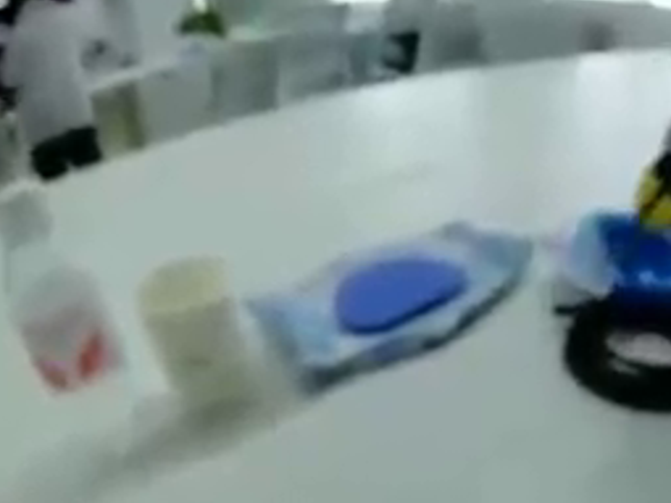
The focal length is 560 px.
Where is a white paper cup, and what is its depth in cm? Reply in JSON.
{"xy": [188, 301], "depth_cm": 32.2}
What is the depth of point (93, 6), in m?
4.295
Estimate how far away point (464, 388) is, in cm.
35.5
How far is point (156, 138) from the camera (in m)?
2.822
